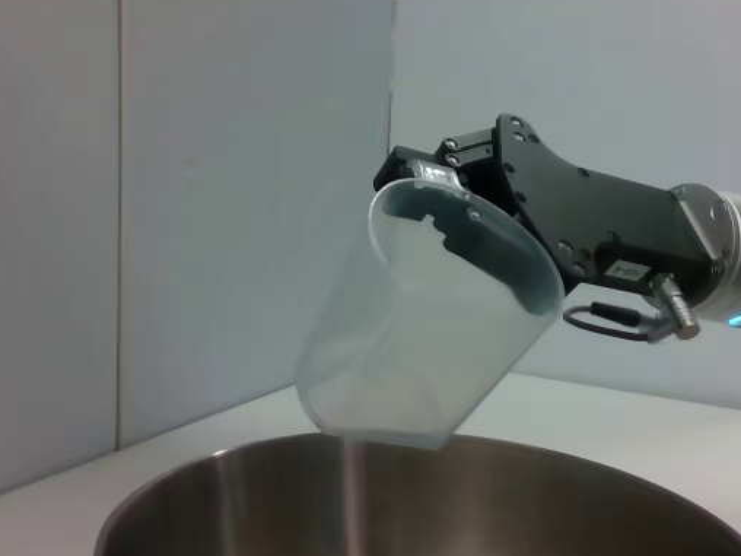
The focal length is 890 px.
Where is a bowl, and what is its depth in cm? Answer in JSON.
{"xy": [441, 533], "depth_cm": 38.7}
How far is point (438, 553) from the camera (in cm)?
38.5
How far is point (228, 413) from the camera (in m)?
0.720
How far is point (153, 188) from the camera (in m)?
0.632
